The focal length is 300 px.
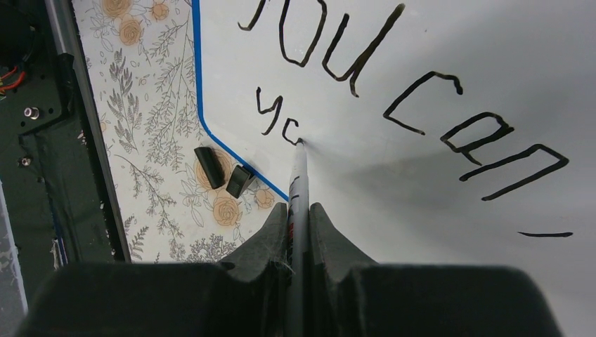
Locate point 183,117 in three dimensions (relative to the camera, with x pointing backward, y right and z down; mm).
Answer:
(-298, -116, -54)

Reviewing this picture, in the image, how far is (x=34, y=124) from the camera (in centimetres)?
32.9

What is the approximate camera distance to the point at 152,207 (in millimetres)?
303

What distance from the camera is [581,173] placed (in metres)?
0.109

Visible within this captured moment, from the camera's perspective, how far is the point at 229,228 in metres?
0.283

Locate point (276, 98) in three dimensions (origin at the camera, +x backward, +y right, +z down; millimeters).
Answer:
(-184, -15, -45)

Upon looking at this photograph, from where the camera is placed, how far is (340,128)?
16.7cm

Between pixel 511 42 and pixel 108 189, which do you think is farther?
pixel 108 189

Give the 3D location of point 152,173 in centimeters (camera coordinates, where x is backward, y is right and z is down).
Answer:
(-30.4, -14.9, 0.1)

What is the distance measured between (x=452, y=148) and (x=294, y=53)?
3.48 inches

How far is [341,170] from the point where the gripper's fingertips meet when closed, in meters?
0.050

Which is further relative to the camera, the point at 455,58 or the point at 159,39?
the point at 159,39

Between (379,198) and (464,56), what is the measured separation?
0.093 meters

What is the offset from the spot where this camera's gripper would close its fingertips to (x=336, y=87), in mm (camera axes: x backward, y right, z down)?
(-3, 18, -61)

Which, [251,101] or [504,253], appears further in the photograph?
[251,101]

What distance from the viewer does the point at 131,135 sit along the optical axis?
31.1 centimetres

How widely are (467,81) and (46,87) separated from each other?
40.6 cm

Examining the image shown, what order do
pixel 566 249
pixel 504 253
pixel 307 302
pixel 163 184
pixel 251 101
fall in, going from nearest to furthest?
pixel 307 302 → pixel 566 249 → pixel 504 253 → pixel 251 101 → pixel 163 184

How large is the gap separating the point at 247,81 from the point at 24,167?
31.4 cm

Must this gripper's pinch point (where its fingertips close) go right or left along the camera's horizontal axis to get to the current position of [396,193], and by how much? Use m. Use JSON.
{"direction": "right", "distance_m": 0.054}

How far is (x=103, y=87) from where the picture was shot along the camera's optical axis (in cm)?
32.0

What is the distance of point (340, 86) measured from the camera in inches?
5.90

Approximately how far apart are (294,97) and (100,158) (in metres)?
0.256

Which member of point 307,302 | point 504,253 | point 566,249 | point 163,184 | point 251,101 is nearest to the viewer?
point 307,302

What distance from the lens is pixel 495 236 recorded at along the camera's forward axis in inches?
5.79

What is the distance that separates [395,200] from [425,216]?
1.8cm

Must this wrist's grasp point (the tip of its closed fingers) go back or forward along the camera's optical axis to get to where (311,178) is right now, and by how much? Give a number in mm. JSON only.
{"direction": "forward", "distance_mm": 61}
